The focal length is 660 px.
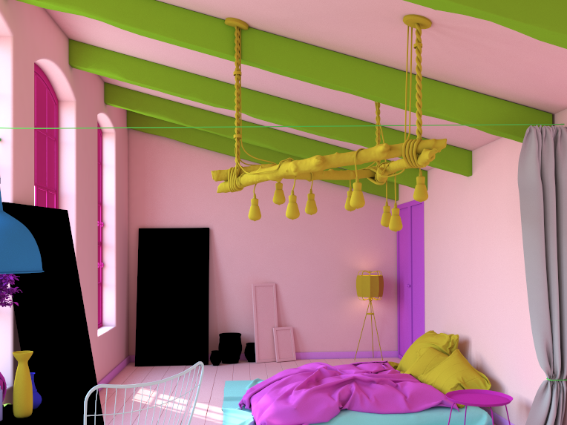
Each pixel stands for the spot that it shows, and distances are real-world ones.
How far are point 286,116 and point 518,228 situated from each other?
278cm

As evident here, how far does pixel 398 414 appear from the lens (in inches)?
252

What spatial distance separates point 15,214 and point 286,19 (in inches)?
105

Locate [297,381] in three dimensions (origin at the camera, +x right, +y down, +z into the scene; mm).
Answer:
(157, 1830, 7037)

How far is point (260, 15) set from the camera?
5.08 metres

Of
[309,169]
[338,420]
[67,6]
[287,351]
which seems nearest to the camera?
[309,169]

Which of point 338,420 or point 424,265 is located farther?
point 424,265

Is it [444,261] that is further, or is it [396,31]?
[444,261]

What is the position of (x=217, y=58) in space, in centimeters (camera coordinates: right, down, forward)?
(-65, -151, 656)

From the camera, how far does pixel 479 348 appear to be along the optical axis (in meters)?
7.18

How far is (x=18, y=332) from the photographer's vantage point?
5.13 m

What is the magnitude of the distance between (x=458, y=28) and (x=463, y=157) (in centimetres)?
331

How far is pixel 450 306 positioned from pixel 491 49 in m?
4.41

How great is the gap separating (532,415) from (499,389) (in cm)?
140

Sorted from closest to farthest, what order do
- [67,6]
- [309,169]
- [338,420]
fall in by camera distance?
[309,169]
[67,6]
[338,420]

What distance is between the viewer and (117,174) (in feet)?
32.8

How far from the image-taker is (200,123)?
917 centimetres

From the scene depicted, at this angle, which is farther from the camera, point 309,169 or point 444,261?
point 444,261

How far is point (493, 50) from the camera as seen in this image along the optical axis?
15.0 ft

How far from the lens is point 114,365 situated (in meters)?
9.58

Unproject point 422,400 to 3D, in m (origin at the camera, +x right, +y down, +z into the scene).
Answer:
(1.41, 1.91, 6.56)

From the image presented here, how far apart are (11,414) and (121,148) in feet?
22.3

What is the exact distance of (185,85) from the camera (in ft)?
24.1
